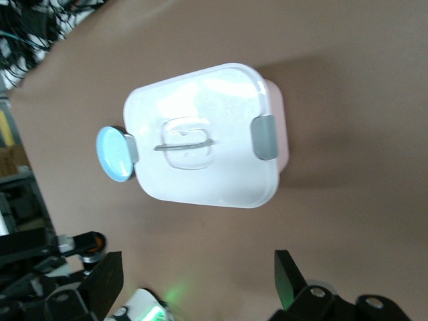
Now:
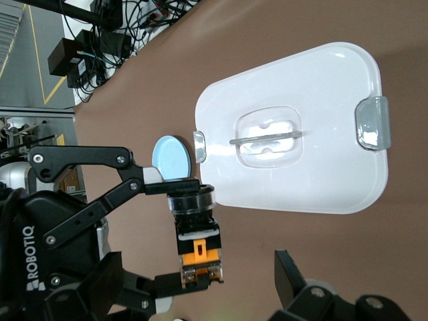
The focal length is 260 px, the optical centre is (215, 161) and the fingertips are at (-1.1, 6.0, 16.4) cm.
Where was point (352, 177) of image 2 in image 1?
[251, 180]
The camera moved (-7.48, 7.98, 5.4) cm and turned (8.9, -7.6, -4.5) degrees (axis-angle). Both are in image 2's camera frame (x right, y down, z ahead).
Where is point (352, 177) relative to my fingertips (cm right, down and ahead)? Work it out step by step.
Match in image 1: (251, 180)
Lens distortion: small
Corrected for the turn = (251, 180) rotated by (-8.9, 7.6, 4.5) degrees = (285, 227)
Parallax in x = 285 - 352 = -67 px
Pixels from centre = 285 - 215 = 70 px
Depth = (focal length * move right - pixels from centre * move ahead) / parallax = (260 * (-7.48) - 70 * 5.4) / (-67) = (-1944.8 - 378) / (-67) = -2322.8 / (-67) = 34.7 cm
Right of the camera ~ 18.5 cm
Down from the camera ~ 2.1 cm
From the fingertips = (right, down, depth) - fingertips = (18.5, 2.1, 34.7) - (-1.1, 6.0, 16.4) = (19.6, -3.9, 18.3) cm
Would the fingertips close on that exact spot? no
